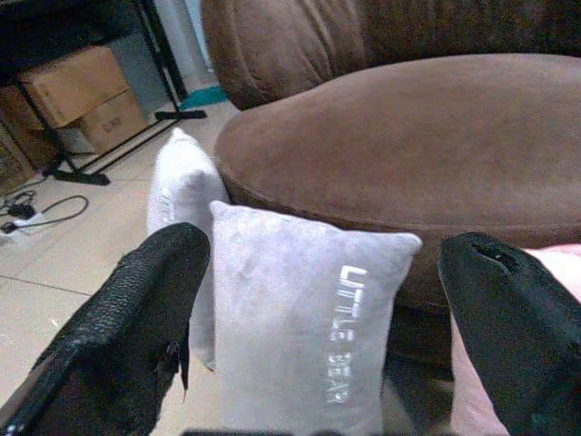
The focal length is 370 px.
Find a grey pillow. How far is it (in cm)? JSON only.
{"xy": [309, 317], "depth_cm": 39.3}
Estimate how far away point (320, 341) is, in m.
0.40
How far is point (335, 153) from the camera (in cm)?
48.8
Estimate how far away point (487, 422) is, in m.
0.39
